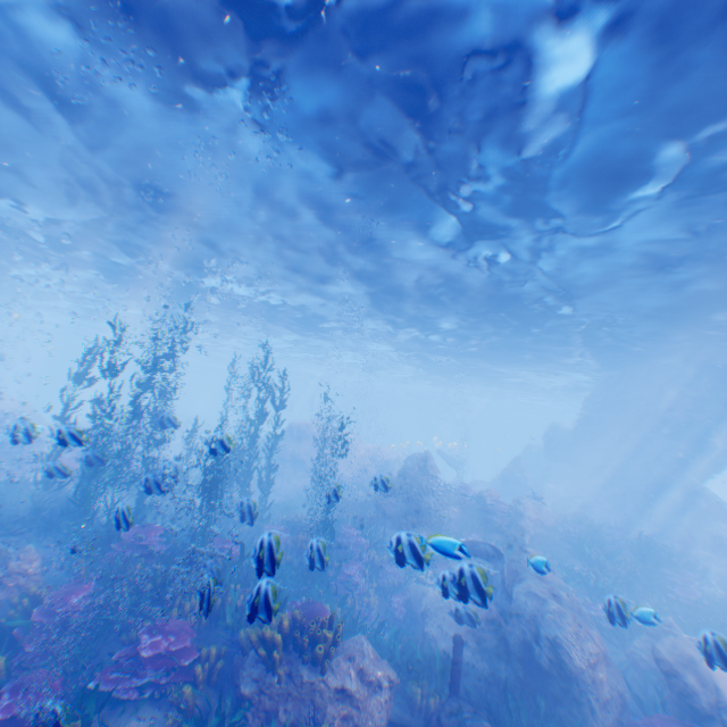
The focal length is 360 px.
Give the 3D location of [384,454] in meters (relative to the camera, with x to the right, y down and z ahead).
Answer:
(1.74, 7.58, 30.14)

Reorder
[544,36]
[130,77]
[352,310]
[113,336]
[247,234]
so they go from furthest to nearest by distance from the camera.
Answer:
1. [113,336]
2. [352,310]
3. [247,234]
4. [130,77]
5. [544,36]

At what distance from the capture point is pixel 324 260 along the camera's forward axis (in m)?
16.5

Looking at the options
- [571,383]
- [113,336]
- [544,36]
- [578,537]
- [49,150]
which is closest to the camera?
[544,36]

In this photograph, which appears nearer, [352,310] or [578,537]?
[578,537]

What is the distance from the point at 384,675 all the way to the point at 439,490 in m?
14.6

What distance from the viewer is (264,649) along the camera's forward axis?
22.3ft

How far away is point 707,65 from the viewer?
638 cm

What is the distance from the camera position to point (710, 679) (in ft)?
24.8

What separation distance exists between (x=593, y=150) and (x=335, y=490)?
9986 mm

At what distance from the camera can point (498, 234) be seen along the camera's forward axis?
12453mm

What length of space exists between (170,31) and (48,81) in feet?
13.7

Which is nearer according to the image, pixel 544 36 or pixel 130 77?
pixel 544 36

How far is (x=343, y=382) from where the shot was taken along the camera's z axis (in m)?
65.6

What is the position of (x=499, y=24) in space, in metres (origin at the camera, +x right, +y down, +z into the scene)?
(2.32, -5.80, 6.22)

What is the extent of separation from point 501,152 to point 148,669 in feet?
43.5

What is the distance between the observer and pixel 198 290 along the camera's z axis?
77.5 feet

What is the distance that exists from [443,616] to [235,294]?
2039 cm

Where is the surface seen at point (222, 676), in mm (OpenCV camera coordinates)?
(-2787, 6168, 7164)

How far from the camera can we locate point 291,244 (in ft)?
50.6

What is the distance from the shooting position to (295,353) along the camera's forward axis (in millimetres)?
42625

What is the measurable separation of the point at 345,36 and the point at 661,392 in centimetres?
2805

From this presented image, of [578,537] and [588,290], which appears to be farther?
[578,537]
